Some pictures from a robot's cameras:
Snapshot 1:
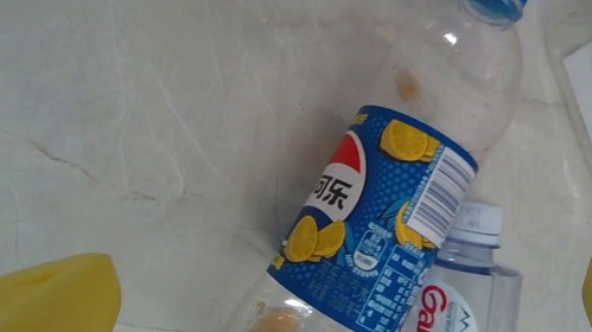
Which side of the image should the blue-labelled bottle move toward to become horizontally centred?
left

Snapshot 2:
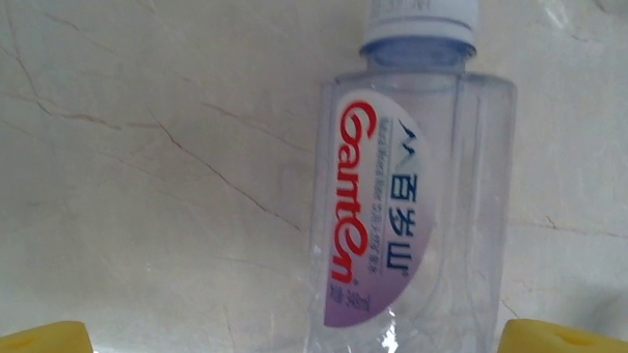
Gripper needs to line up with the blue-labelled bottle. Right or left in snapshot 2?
right

